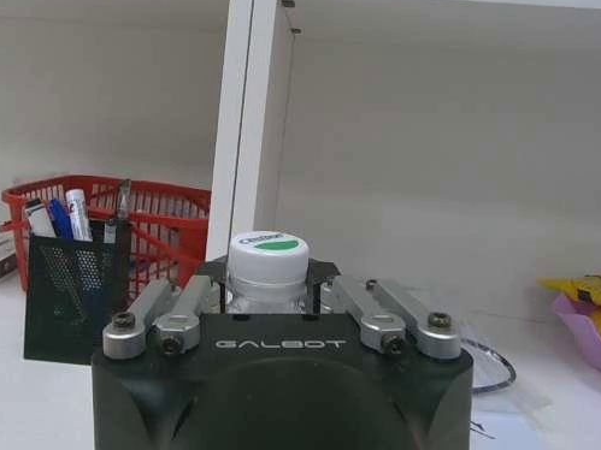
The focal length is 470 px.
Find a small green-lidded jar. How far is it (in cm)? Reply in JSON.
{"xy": [267, 265], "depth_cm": 18.1}
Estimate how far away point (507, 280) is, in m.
0.587
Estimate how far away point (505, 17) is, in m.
0.381
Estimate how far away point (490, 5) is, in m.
0.353
